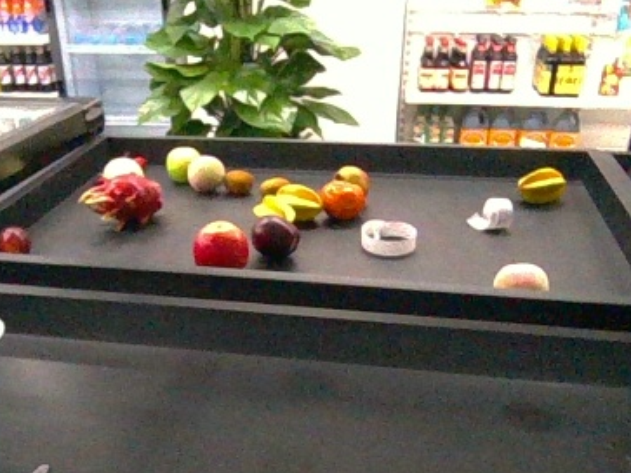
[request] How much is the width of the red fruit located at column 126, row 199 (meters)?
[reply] roughly 0.11 m
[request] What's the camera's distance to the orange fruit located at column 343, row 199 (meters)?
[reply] Depth: 1.31 m.
